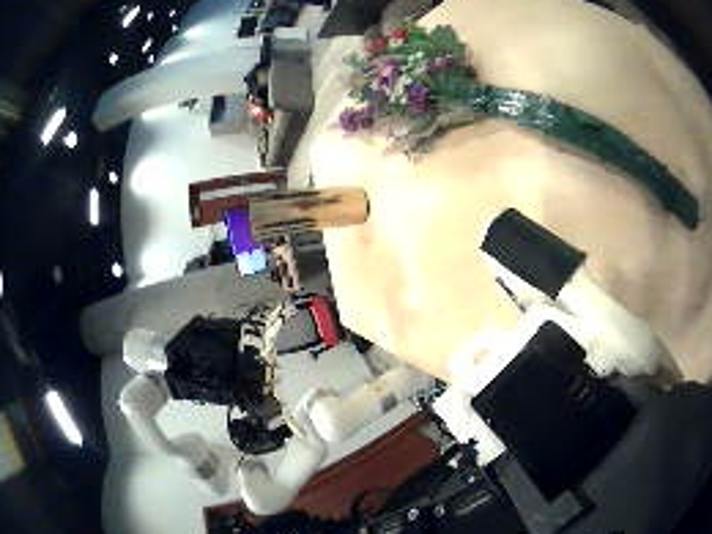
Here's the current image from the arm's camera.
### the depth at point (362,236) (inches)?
Around 22.9 in.

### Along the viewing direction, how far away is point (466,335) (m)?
0.328 m from the camera.

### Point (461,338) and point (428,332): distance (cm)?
~8.7 cm

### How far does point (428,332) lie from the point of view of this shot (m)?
Roughly 0.416 m.

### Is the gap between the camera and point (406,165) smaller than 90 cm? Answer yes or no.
Yes

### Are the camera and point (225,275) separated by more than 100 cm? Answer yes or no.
Yes

